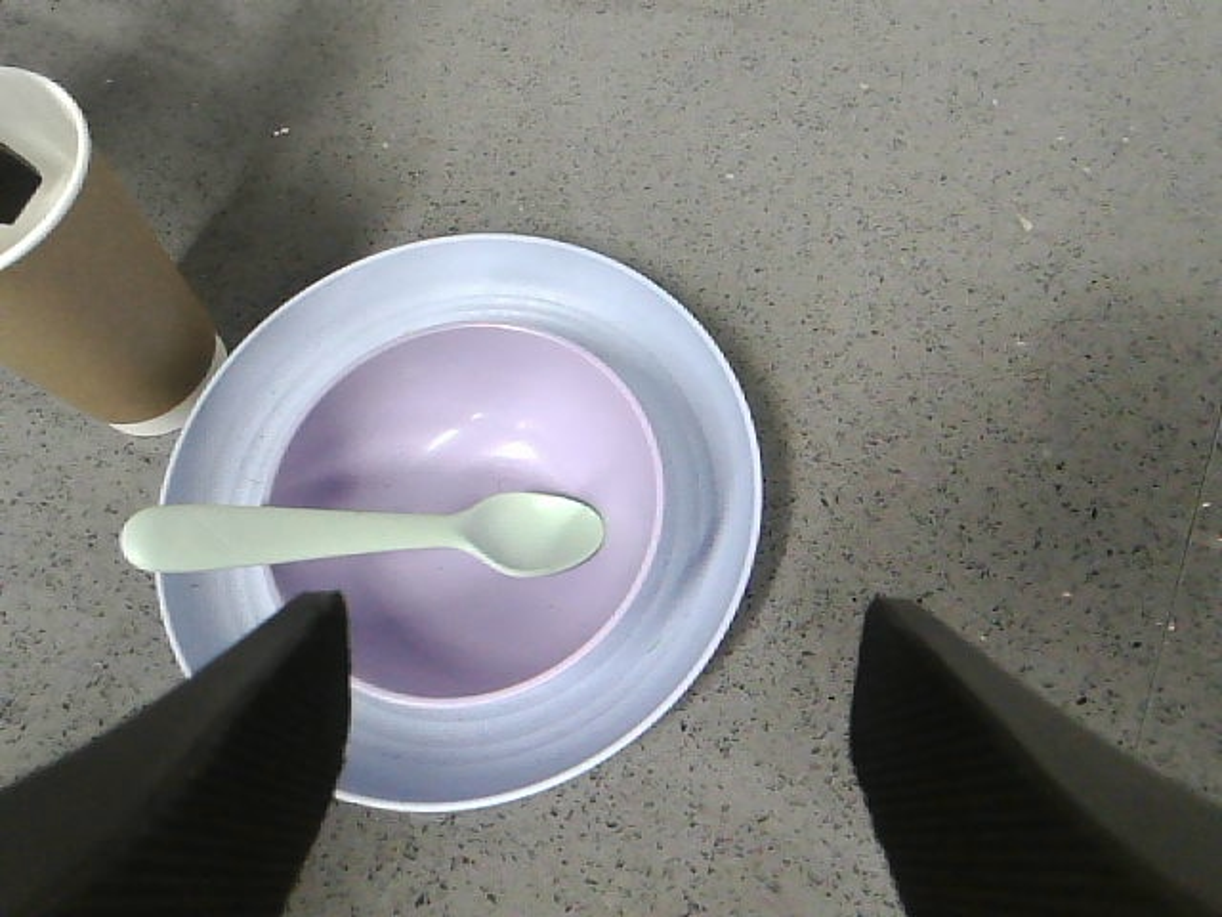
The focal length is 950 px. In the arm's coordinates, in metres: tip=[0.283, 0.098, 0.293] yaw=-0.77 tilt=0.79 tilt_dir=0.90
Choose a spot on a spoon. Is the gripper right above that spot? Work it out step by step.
Spoon: pixel (524, 533)
Going straight down, the gripper lands at: (654, 778)
Offset right in the image ≈ -0.045 m
Offset up in the image ≈ 0.081 m
Image right, in the arm's axes = (cos(yaw), sin(yaw)) = (cos(-0.77), sin(-0.77)) = (0.718, -0.696)
Image up, in the arm's axes = (-sin(yaw), cos(yaw)) = (0.696, 0.718)
Move = offset right · image right + offset up · image up = -0.045 · (0.718, -0.696) + 0.081 · (0.696, 0.718) = (0.024, 0.089) m
Goal = tip + move = (0.283, 0.098) + (0.024, 0.089) = (0.307, 0.187) m
Length of the move = √(0.024² + 0.089²) = 0.092 m
Lined up (within 0.02 m)? 0.092 ≥ 0.02, so no
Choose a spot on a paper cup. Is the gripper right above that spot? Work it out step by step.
Paper cup: pixel (104, 325)
Going straight down, the gripper lands at: (654, 778)
Offset right in the image ≈ -0.187 m
Offset up in the image ≈ 0.142 m
Image right, in the arm's axes = (cos(yaw), sin(yaw)) = (cos(-0.77), sin(-0.77)) = (0.718, -0.696)
Image up, in the arm's axes = (-sin(yaw), cos(yaw)) = (0.696, 0.718)
Move = offset right · image right + offset up · image up = -0.187 · (0.718, -0.696) + 0.142 · (0.696, 0.718) = (-0.035, 0.232) m
Goal = tip + move = (0.283, 0.098) + (-0.035, 0.232) = (0.248, 0.330) m
Length of the move = √((-0.035)² + 0.232²) = 0.235 m
Lined up (within 0.02 m)? 0.235 ≥ 0.02, so no
